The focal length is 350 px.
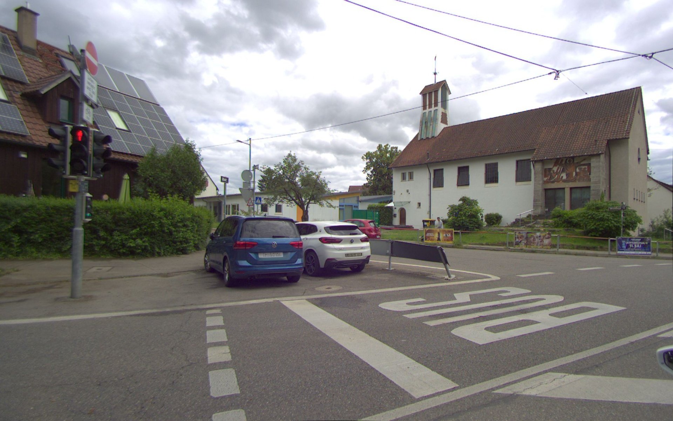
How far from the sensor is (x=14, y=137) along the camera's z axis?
11.8m

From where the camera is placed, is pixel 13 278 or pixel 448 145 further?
pixel 448 145

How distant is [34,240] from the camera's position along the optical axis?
11048 mm

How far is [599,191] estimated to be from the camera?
29151 mm

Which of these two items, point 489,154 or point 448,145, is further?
point 448,145

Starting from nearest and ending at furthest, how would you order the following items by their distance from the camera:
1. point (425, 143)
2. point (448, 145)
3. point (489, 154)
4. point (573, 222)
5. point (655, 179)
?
point (573, 222), point (489, 154), point (448, 145), point (425, 143), point (655, 179)

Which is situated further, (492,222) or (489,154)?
(489,154)

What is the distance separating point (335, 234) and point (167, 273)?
4.56 metres

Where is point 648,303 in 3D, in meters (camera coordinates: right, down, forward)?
(5.68, 1.59, 6.33)

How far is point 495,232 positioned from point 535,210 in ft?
36.3

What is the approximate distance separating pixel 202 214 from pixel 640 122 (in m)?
43.6

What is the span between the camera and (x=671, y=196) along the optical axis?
4934 cm

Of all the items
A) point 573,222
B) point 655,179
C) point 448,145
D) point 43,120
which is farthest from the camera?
point 655,179

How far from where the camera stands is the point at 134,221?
39.5 feet

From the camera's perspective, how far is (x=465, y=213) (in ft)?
83.8

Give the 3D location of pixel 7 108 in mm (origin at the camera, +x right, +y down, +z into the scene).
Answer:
(-11860, -3577, 12362)

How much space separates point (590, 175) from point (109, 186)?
3445 cm

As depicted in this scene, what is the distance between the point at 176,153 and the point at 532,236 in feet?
62.0

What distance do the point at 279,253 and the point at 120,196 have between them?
8.52 metres

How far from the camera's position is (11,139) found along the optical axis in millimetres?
12023

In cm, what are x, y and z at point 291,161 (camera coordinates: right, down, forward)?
(-440, -451, 3157)

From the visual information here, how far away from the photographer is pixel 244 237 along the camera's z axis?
7417mm

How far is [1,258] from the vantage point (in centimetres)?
995
